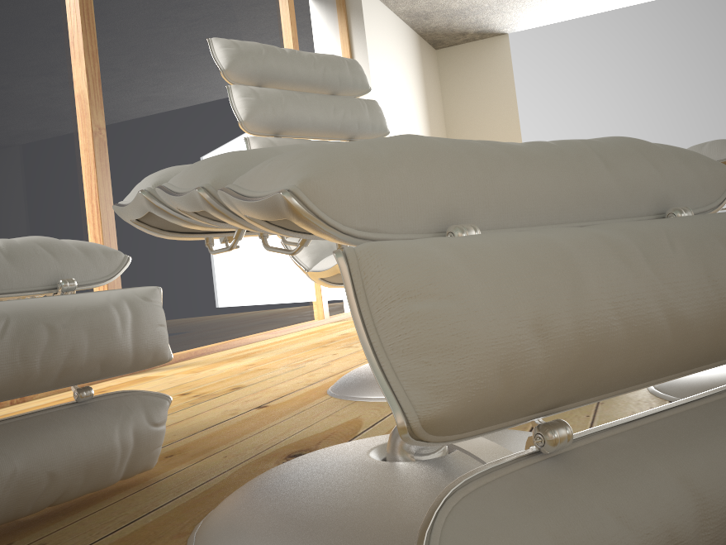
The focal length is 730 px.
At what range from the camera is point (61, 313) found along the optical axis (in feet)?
3.21

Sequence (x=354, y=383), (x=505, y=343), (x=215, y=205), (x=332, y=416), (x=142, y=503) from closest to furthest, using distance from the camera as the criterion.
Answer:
(x=505, y=343) → (x=215, y=205) → (x=142, y=503) → (x=332, y=416) → (x=354, y=383)

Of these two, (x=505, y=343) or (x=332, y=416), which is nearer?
(x=505, y=343)

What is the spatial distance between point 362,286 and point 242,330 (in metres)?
3.27

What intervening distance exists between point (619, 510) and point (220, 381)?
1910 millimetres

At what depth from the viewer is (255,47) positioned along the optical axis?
201cm

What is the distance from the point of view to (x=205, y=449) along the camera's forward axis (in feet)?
4.38

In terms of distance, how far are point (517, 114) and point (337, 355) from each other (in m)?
5.06

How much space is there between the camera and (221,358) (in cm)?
305

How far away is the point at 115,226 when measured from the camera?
2824 millimetres

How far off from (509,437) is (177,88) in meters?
2.83

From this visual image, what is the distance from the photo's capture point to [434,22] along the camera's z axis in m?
6.51

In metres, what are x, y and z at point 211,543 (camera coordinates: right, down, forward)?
(-0.16, 0.29, 0.79)

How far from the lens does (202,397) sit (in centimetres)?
199

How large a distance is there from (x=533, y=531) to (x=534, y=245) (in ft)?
0.58

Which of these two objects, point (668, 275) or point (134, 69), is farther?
point (134, 69)

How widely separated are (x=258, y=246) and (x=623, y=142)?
10.7 ft

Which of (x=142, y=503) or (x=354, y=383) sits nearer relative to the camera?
(x=142, y=503)

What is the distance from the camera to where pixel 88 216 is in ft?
8.94

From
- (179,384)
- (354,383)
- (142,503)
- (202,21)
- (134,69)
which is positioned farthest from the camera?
(202,21)

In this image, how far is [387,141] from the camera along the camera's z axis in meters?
0.58

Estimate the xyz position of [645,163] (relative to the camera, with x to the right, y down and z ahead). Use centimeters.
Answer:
(28, -11, 73)

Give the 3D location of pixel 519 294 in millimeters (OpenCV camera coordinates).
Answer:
(96, 13, 452)
